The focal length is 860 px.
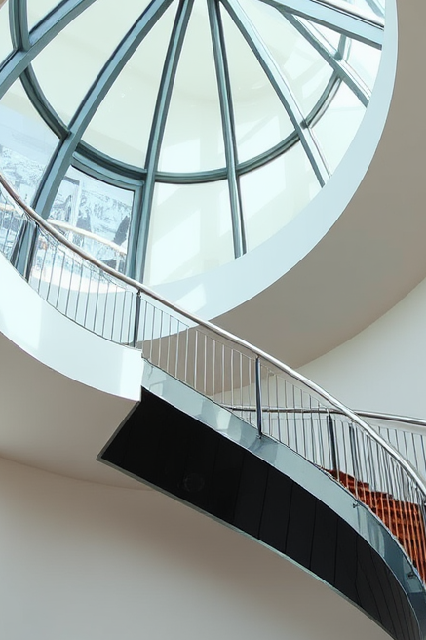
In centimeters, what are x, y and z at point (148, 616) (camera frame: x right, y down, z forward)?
(-58, 272, 788)

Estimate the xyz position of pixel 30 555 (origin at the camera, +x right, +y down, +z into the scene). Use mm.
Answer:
(-1599, 2080, 7652)

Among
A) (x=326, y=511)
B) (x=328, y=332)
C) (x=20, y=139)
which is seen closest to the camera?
(x=326, y=511)

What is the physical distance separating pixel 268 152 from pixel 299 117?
0.80m

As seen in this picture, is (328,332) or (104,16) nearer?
(328,332)

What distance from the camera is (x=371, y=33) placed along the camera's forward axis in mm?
9761

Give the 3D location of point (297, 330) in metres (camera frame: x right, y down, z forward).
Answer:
(1.00, 0.12, 9.97)

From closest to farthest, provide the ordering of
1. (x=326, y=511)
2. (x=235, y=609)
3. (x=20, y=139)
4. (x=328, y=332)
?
(x=326, y=511), (x=235, y=609), (x=328, y=332), (x=20, y=139)

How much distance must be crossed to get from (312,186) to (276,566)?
537 centimetres

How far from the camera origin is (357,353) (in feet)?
31.7

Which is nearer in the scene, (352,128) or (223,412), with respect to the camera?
(223,412)

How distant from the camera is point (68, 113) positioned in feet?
41.3

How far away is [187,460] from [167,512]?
4.25ft

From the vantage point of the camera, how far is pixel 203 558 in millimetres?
8454

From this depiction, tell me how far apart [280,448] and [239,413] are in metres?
0.90

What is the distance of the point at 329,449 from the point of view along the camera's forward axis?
8878 millimetres

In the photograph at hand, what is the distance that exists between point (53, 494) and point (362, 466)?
117 inches

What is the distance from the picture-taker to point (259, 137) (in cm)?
1268

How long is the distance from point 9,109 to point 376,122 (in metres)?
5.93

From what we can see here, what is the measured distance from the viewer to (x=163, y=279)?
12637mm

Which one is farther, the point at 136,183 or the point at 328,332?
the point at 136,183

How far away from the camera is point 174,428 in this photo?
24.8 feet

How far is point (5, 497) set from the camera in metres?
7.80
